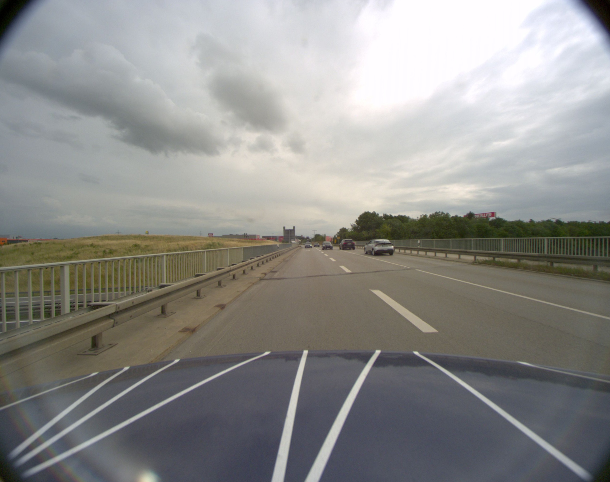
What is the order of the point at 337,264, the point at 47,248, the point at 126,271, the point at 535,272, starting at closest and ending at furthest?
the point at 126,271 < the point at 535,272 < the point at 337,264 < the point at 47,248

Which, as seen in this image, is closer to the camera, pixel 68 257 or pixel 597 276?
pixel 597 276

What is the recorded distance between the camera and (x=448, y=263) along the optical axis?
41.5ft

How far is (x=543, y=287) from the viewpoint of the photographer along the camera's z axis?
665 centimetres

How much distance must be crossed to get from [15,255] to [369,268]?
288 feet

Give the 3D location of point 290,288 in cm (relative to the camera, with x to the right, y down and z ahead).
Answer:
(-56, 159, 748)

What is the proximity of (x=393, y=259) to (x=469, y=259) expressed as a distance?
15.1ft

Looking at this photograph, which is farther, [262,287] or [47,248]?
[47,248]

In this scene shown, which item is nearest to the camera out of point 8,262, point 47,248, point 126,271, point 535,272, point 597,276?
point 126,271

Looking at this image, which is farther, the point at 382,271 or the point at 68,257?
the point at 68,257

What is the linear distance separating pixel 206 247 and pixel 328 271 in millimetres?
59718

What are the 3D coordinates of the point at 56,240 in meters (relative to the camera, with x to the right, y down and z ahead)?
(-78.99, -0.97, 67.84)

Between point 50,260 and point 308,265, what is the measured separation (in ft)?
230

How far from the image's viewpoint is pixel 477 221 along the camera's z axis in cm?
7283

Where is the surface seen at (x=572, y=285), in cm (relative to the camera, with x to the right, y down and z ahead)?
(860, 134, 691)

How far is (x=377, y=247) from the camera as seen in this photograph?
18717 mm

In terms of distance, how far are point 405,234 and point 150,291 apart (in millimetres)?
75625

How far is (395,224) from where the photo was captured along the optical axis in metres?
64.3

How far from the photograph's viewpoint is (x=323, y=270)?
461 inches

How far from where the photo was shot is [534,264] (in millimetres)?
9256

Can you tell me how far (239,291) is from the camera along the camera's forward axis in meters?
6.95

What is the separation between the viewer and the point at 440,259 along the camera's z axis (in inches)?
579

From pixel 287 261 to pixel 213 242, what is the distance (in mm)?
57238
